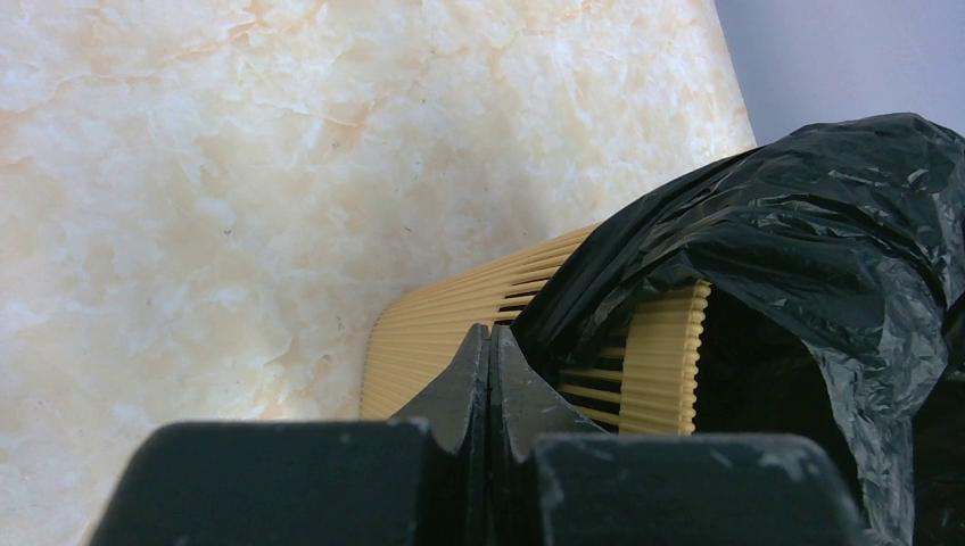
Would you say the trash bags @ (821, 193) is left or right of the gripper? The trash bags @ (821, 193) is positioned to the gripper's right.
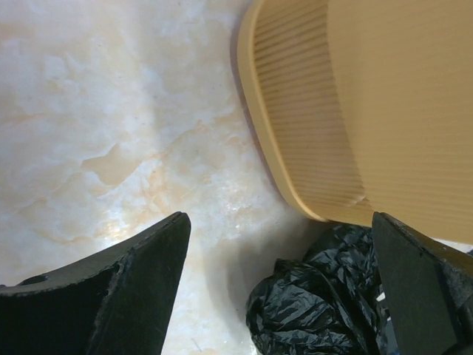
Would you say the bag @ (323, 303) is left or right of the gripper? The bag @ (323, 303) is positioned to the gripper's right.
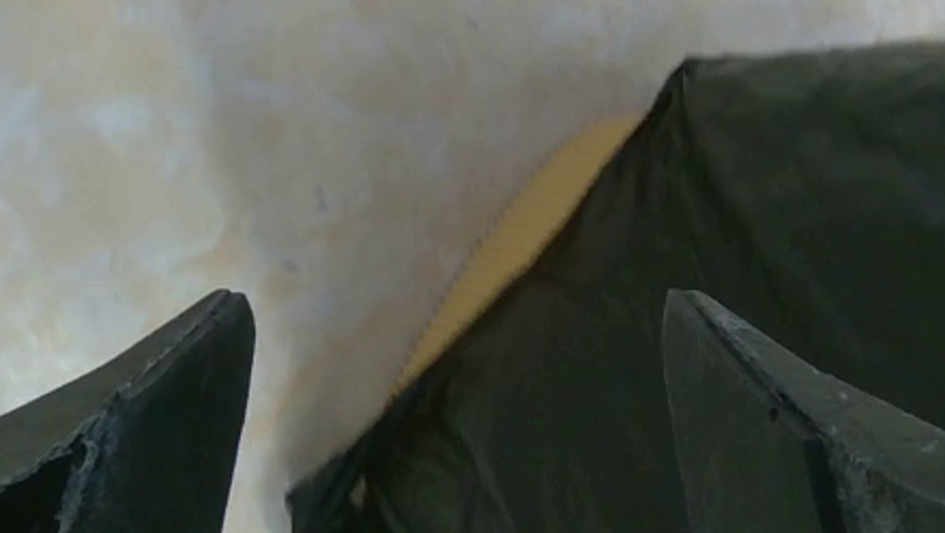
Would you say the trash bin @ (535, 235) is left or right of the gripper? The trash bin @ (535, 235) is positioned to the gripper's right.
